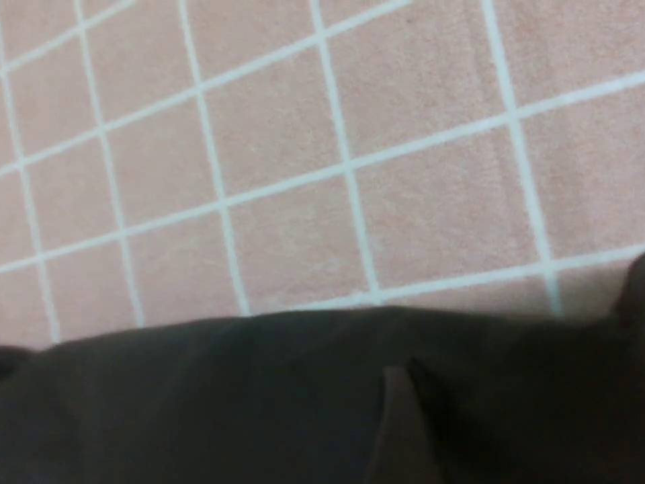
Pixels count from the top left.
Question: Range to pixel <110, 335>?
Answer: That's 21.8 centimeters.

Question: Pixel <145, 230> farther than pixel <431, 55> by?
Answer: I'd say 5.2 centimeters.

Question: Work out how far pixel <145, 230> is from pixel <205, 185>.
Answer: Roughly 3.0 centimeters in a straight line.

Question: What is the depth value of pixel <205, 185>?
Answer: Its depth is about 19.4 centimeters.

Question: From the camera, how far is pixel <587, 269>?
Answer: Approximately 14.1 centimeters.

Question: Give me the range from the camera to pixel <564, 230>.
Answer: That's 14.3 centimeters.

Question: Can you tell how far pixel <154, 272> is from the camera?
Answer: Looks like 20.7 centimeters.

